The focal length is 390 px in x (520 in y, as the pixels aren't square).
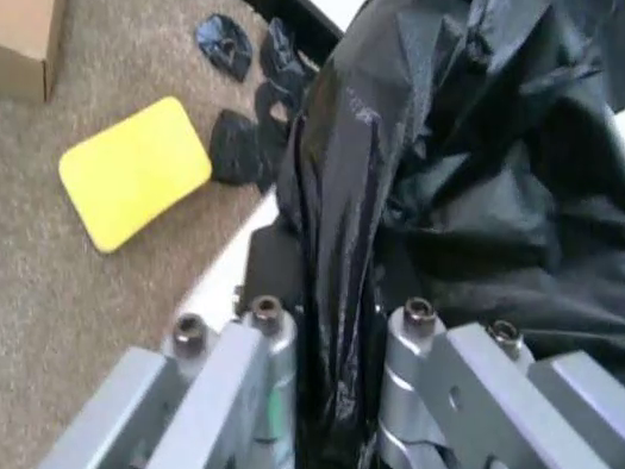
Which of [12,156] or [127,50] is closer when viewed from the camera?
[12,156]

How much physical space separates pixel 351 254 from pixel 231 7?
390mm

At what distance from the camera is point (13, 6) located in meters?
0.25

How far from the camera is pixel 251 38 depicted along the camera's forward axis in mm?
431

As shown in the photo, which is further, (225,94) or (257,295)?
(225,94)

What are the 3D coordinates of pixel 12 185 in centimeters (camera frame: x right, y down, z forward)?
(-23.2, -2.9, 28.0)

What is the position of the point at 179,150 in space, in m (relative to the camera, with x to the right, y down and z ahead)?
(-0.119, -0.056, 0.334)

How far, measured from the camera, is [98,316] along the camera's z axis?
30.4 centimetres

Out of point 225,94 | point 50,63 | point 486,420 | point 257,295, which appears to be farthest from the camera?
point 225,94

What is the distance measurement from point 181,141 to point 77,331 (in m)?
0.14

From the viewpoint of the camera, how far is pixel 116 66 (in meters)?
0.34

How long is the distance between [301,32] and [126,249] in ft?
0.89

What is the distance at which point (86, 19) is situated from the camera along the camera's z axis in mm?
332

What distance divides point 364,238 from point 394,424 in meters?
0.03

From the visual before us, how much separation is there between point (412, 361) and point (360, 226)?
0.03m

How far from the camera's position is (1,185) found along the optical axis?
27.6cm

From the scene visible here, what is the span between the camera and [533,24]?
0.465ft

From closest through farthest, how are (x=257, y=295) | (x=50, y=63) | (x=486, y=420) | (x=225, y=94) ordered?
(x=486, y=420) → (x=257, y=295) → (x=50, y=63) → (x=225, y=94)

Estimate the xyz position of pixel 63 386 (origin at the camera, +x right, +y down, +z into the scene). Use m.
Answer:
(-0.191, 0.087, 0.284)

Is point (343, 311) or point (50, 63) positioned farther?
point (50, 63)

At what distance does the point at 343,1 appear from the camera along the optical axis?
41.4 cm

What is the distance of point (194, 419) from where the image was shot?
6.3cm

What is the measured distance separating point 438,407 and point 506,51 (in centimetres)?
10.4
